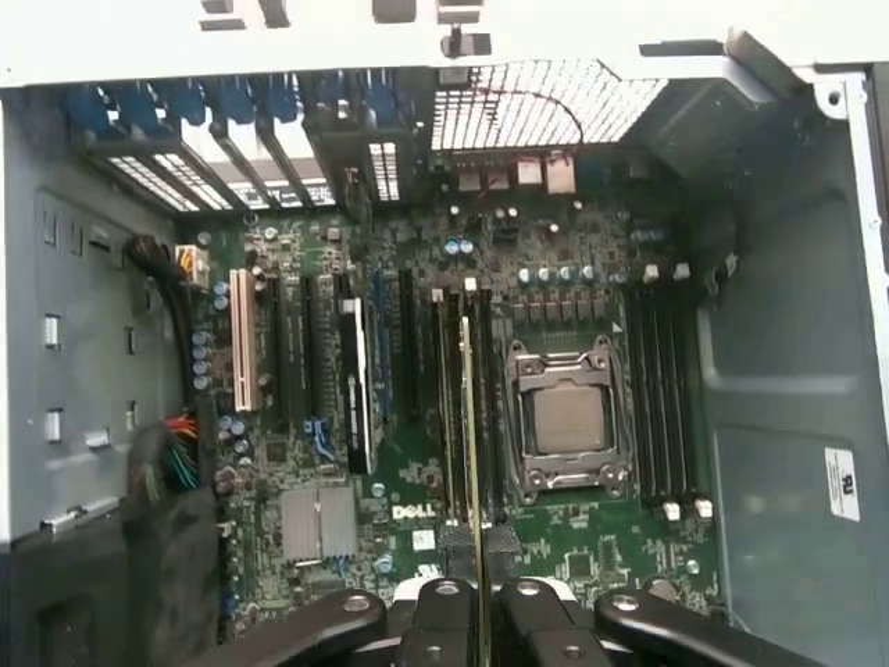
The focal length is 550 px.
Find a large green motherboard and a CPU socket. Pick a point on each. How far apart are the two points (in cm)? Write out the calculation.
Large green motherboard: pixel (310, 527), depth ≈ 32.9 cm
CPU socket: pixel (563, 406), depth ≈ 34.3 cm
Gap in the image plane ≈ 17.0 cm
Depth gap = 34.3 - 32.9 = 1.4 cm
Distance = sqrt(gap in the image plane^2 + depth gap^2) = sqrt(17.0^2 + 1.4^2) = 17.1 cm
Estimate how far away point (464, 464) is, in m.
0.343
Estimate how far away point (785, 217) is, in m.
0.272
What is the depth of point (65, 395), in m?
0.229
